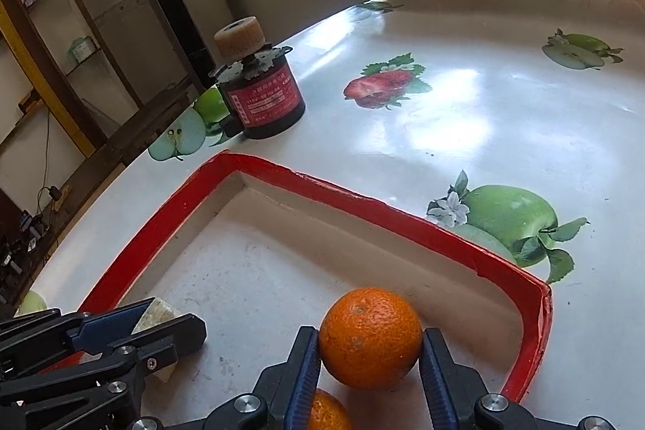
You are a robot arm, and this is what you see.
Against the tray near (254, 246), in depth from the camera, the orange near (371, 331) is closer.
The side of the image the orange near (371, 331) must move toward to reach the tray near (254, 246) is the left.
Sliding the tray near (254, 246) over to the orange near (371, 331) would move it in the image in this vertical direction: down.
